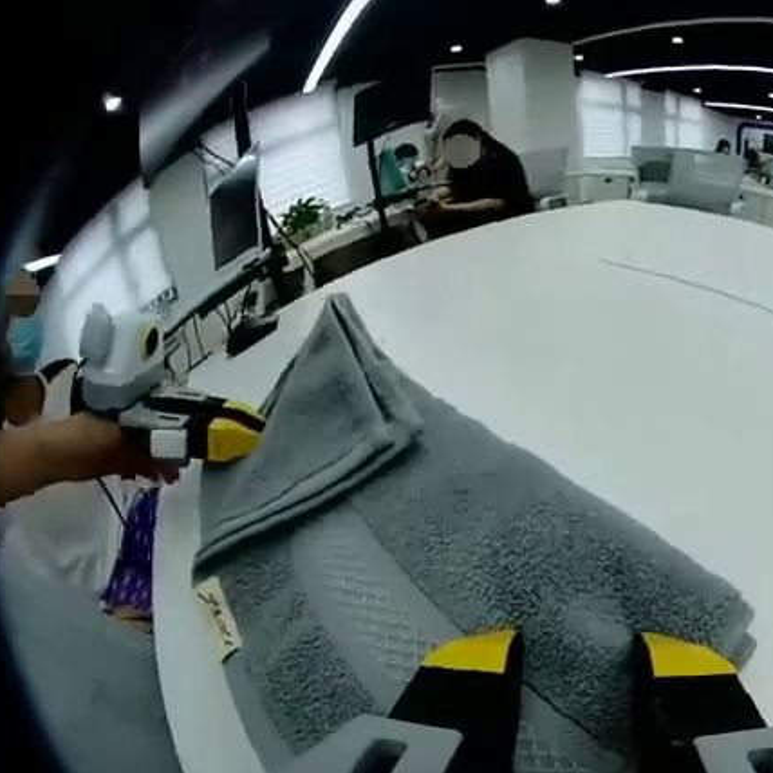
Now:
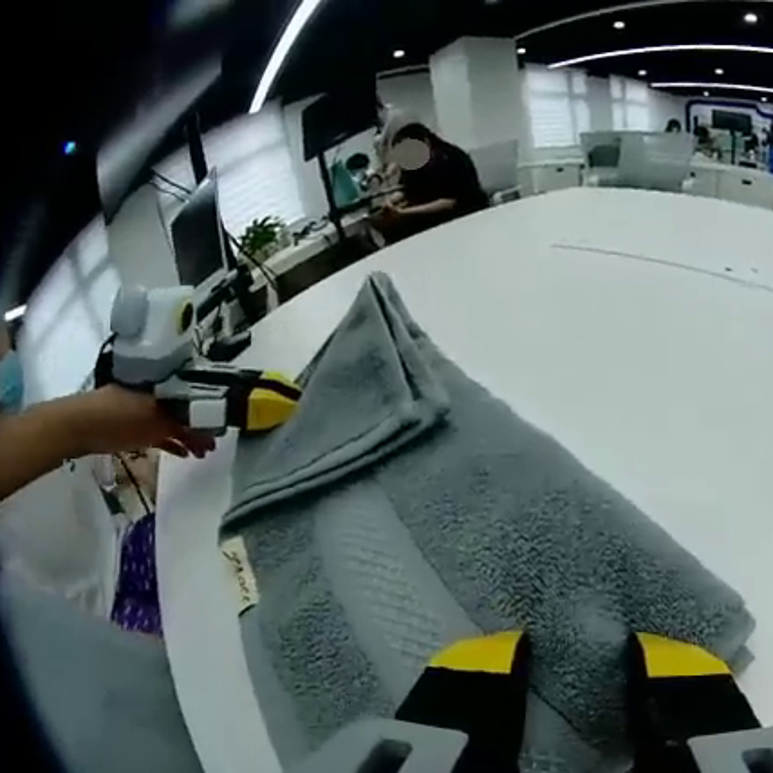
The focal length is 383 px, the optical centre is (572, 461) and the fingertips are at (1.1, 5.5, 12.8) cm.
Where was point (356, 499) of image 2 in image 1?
[332, 528]
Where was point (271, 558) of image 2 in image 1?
[250, 597]
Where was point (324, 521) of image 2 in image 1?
[301, 553]
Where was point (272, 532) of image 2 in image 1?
[248, 569]
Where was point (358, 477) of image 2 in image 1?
[332, 506]
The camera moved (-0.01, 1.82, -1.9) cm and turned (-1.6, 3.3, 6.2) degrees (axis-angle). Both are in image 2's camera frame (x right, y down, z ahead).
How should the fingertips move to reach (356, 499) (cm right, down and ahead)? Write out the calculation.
In image 1: (332, 528)
Lens distortion: too large to triangulate
Estimated depth ≈ 15.6 cm
Right of the camera ≈ -9.9 cm
Down from the camera ≈ 1.7 cm
From the fingertips = (right, down, depth) - fingertips = (-9.9, 1.7, 15.6) - (1.1, 5.5, 12.8) = (-11.0, -3.8, 2.8) cm
Between the fingers? no
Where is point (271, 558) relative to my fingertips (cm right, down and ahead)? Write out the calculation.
In image 1: (250, 597)
Lens distortion: too large to triangulate
Estimated depth ≈ 13.6 cm
Right of the camera ≈ -14.3 cm
Down from the camera ≈ 4.6 cm
From the fingertips = (right, down, depth) - fingertips = (-14.3, 4.6, 13.6) - (1.1, 5.5, 12.8) = (-15.4, -0.9, 0.8) cm
Between the fingers? no
